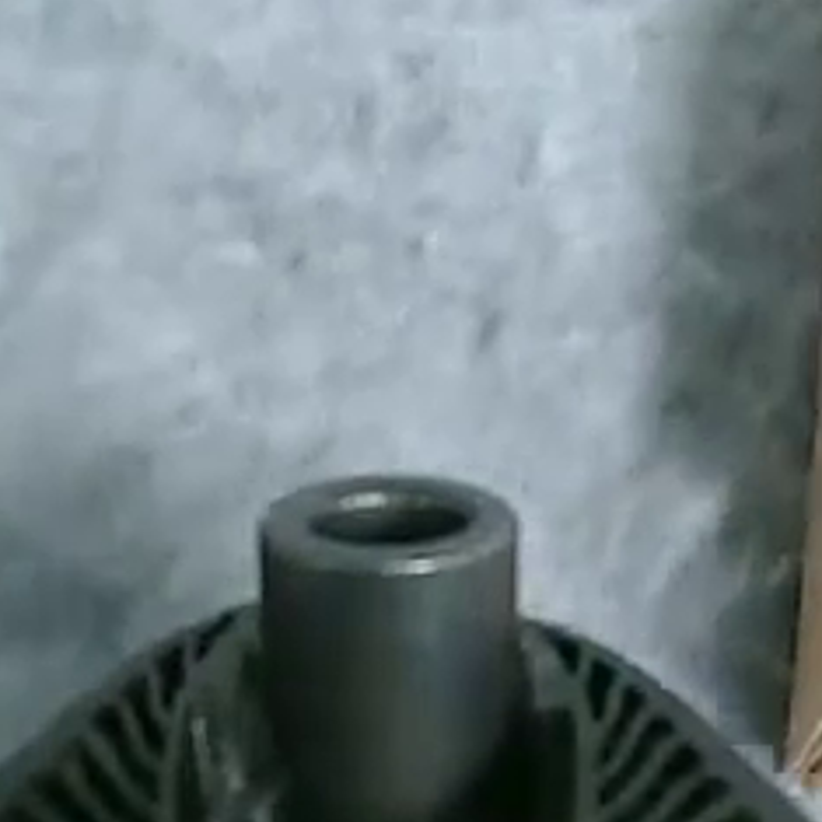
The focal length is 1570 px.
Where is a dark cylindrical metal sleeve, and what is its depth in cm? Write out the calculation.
Location: (386, 571)
Endpoints: (274, 751), (512, 741)
Apparent size = √((512 - 274)² + (751 - 741)²) = 238 px
True size ≈ 1.7 cm
Distance = focal length × true size / apparent size = 1570 × 1.7 / 238 = 11.2 cm
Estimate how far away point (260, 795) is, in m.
0.11
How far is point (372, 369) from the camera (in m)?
0.21
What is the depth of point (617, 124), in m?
0.24
